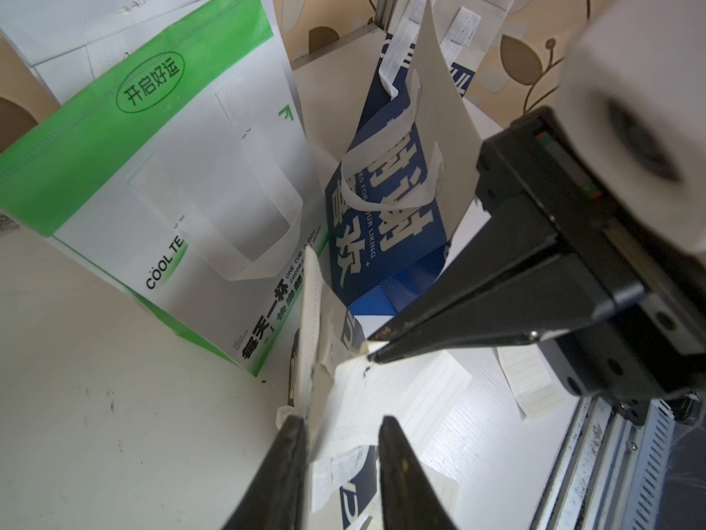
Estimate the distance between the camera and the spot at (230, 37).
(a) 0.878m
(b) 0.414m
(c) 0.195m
c
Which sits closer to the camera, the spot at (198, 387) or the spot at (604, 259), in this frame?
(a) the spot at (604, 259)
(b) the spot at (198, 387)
a
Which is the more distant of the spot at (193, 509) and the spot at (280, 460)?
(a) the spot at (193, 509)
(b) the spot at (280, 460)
a
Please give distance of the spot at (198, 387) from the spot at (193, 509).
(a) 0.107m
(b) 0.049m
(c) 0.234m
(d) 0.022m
a
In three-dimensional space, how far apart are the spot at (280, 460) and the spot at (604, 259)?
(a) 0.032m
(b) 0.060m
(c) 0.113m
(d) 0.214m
c
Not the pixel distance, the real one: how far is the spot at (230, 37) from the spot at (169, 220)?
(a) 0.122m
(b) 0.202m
a
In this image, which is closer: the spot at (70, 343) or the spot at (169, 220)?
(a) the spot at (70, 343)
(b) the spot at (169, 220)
b
